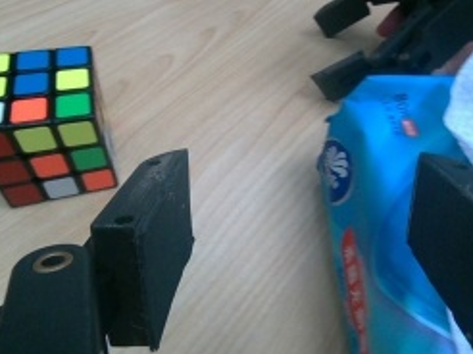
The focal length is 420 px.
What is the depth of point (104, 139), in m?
0.206
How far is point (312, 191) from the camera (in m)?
0.245
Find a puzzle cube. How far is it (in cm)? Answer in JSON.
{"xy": [33, 129], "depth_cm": 18.5}
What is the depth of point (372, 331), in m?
0.155
